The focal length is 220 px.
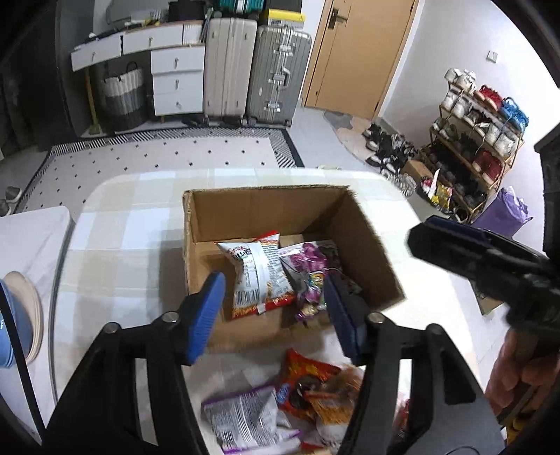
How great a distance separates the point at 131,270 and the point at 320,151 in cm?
169.9

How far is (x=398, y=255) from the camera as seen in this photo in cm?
39.6

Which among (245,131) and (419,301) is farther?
(245,131)

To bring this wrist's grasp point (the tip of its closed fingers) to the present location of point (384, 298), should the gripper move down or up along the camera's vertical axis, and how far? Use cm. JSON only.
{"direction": "down", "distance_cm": 5.8}

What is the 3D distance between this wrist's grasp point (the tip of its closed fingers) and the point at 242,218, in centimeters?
18.2

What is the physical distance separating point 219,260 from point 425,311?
392 millimetres

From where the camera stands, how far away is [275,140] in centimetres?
166.6

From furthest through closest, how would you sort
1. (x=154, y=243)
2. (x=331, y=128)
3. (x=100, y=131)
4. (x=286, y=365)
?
(x=331, y=128) > (x=100, y=131) > (x=154, y=243) > (x=286, y=365)

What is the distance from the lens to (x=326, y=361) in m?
0.247

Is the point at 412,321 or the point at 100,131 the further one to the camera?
the point at 100,131

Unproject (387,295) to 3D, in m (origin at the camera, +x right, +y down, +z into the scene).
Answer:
(0.137, 0.087, 0.221)

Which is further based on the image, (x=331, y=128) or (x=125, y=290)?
(x=331, y=128)

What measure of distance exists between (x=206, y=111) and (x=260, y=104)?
0.503 metres

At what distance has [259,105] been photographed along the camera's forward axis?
5.758ft

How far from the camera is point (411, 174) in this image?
161.7 centimetres

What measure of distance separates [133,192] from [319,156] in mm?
1500

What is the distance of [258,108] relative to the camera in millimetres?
1779

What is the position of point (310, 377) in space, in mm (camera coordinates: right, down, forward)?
(47, 196, 219)

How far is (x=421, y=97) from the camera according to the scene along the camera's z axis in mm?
1991

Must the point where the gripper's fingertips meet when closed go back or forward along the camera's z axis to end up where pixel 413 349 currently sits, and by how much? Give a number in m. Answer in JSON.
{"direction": "back", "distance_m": 0.063}

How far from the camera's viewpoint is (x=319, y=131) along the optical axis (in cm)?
197.9

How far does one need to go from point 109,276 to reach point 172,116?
1966 mm

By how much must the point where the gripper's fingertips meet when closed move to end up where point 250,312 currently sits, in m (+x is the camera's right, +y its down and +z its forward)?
(-0.031, 0.082, 0.134)

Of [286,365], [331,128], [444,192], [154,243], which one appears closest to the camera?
[286,365]

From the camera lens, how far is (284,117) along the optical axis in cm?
189.6

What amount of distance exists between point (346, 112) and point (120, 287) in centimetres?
319.5

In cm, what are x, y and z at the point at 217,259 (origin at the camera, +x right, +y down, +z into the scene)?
(-8.5, 5.4, 31.2)
